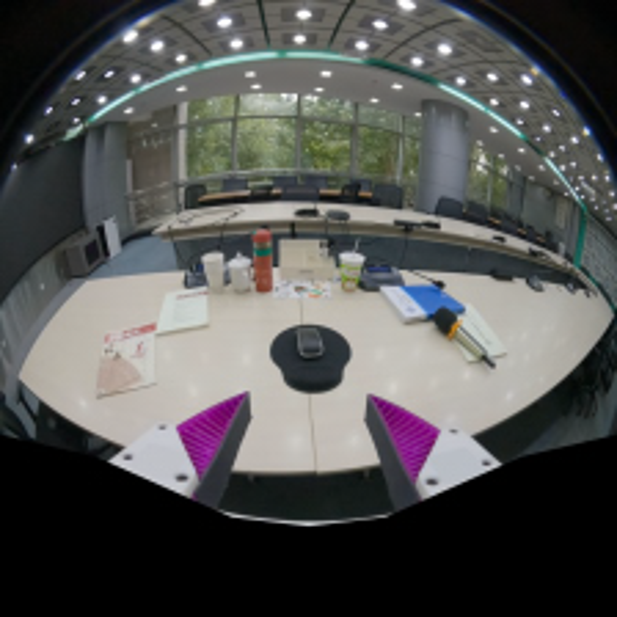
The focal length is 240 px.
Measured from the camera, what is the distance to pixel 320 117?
4031 millimetres

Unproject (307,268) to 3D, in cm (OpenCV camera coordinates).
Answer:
(-0.7, -15.6, 94.9)

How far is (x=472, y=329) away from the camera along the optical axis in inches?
27.53

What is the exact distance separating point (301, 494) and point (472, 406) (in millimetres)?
847

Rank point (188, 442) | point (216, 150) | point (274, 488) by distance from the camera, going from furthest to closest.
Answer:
1. point (216, 150)
2. point (274, 488)
3. point (188, 442)

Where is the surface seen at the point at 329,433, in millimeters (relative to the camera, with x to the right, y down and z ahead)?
(40, 247, 427)

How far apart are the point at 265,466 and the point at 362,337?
444mm

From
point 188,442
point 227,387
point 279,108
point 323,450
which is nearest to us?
point 188,442

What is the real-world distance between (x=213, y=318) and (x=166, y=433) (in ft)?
2.258

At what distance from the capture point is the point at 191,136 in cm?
383.2

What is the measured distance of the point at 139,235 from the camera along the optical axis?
4208mm

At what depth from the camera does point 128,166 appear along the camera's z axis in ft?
11.001

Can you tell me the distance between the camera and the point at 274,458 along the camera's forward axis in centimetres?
37.7

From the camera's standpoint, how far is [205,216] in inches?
81.77

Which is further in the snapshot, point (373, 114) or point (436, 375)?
point (373, 114)

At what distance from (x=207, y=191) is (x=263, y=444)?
548.4cm

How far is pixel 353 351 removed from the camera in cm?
63.2

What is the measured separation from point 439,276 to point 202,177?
5.311 meters

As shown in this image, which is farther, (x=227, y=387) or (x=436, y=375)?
(x=436, y=375)

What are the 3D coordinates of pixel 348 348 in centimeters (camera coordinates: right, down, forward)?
(10.6, 10.9, 63.7)

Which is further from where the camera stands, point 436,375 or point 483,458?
point 436,375

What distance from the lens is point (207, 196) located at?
10.990 ft

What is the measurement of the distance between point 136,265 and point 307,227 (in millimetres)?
2691
